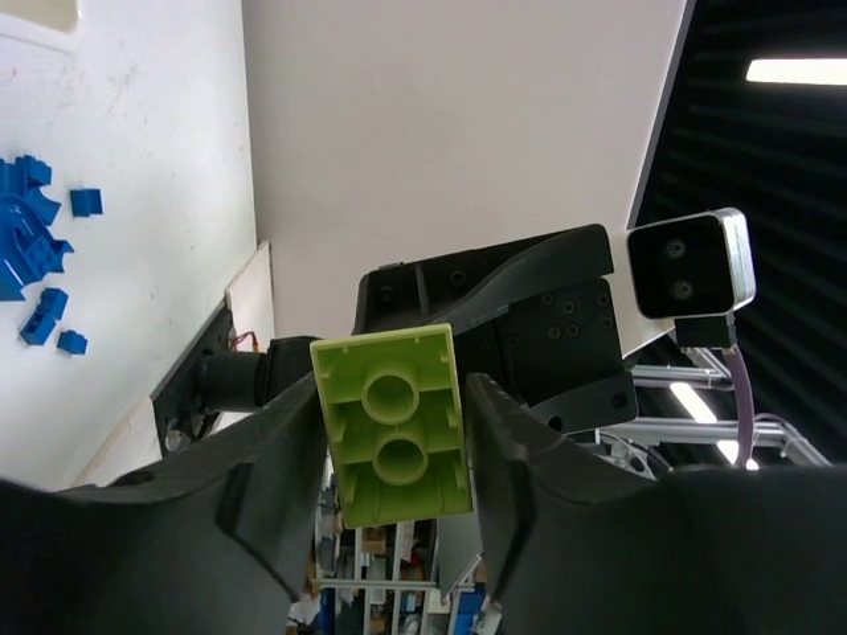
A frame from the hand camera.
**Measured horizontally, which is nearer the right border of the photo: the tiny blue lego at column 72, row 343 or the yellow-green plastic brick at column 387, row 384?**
The yellow-green plastic brick.

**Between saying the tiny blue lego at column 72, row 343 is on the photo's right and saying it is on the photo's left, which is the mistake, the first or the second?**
The first.

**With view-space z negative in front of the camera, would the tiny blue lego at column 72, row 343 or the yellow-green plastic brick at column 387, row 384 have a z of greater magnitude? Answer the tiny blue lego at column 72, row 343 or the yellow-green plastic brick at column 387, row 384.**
The tiny blue lego.

